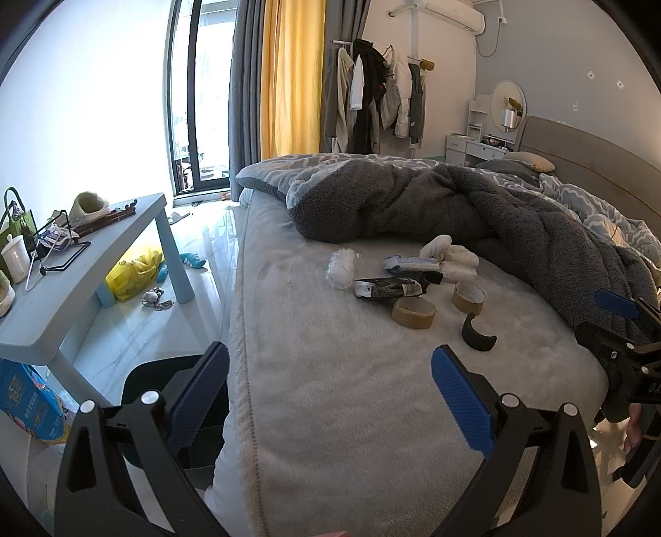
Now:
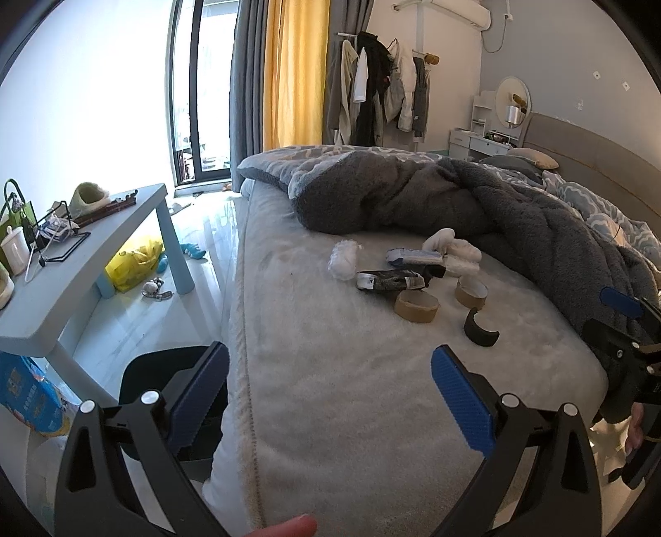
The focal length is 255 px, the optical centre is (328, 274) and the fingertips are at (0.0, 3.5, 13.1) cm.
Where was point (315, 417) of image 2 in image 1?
[314, 423]
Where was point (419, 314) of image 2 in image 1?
[416, 320]
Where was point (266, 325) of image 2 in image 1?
[265, 333]
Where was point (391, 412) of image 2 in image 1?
[389, 416]
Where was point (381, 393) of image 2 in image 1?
[379, 398]
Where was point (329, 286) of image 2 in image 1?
[327, 294]
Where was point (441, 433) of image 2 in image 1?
[439, 437]
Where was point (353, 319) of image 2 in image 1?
[351, 325]
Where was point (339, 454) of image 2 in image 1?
[338, 458]
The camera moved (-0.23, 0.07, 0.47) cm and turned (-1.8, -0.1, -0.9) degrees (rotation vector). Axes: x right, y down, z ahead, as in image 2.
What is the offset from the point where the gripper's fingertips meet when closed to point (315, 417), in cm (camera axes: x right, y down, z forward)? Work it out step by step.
Same point in image 1: (314, 423)
Lens distortion: too large to triangulate
Depth ≈ 17.6 cm
Right of the camera ≈ -1.0 cm
Down from the camera ≈ 11.2 cm
Offset = (right, down, depth) - fingertips = (-1.0, 11.2, 17.6) - (0.0, 3.5, 13.1) = (-1.0, 7.7, 4.5) cm
Would the fingertips close on that exact spot? no
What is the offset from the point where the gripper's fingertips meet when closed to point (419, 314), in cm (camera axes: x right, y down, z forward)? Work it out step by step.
Same point in image 1: (416, 320)
Lens distortion: small
Without the rotation = (416, 320) rotated by (1.8, 0.1, 0.9) degrees = (415, 313)
Parallax in x = 415 - 419 = -4 px, too small to triangulate
Depth ≈ 25.9 cm
Right of the camera ≈ 9.7 cm
Down from the camera ≈ 4.3 cm
Offset = (right, down, depth) - fingertips = (9.7, 4.3, 25.9) - (0.0, 3.5, 13.1) = (9.7, 0.8, 12.8) cm
Would the fingertips close on that exact spot? no
